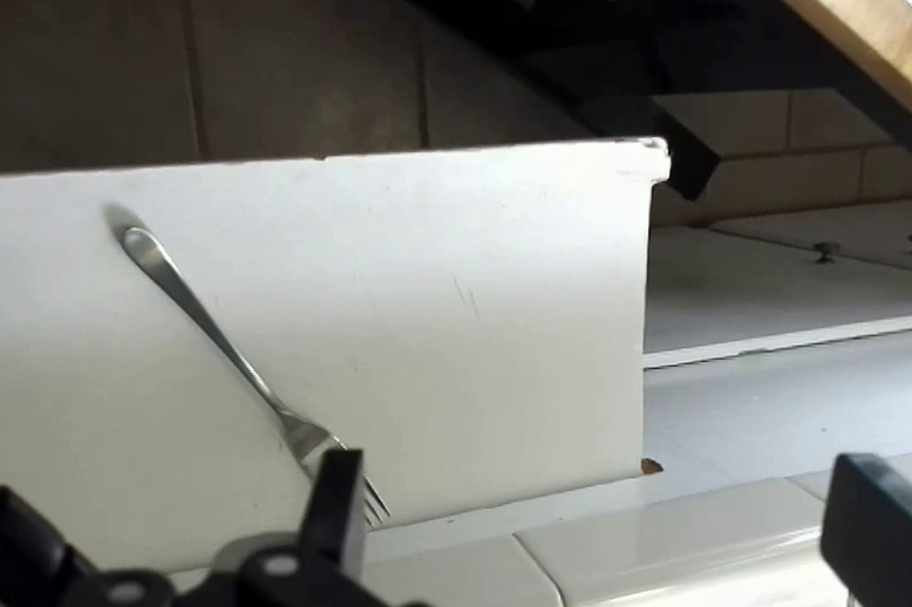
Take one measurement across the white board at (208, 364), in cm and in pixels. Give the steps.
Physical size ≈ 17.9 cm
Opposite edges: (197, 165), (219, 546)
Apparent size = √((219 - 197)² + (546 - 165)²) = 382 px
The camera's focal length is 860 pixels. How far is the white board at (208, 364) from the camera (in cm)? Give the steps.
Depth = focal length · physical size / apparent size = 860 · 17.9 / 382 = 40.3 cm
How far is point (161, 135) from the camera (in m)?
1.102
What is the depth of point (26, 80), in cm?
104.2
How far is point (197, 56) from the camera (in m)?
1.089
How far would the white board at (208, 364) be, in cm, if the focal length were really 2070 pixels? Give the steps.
Depth = focal length · physical size / apparent size = 2070 · 17.9 / 382 = 97.0 cm
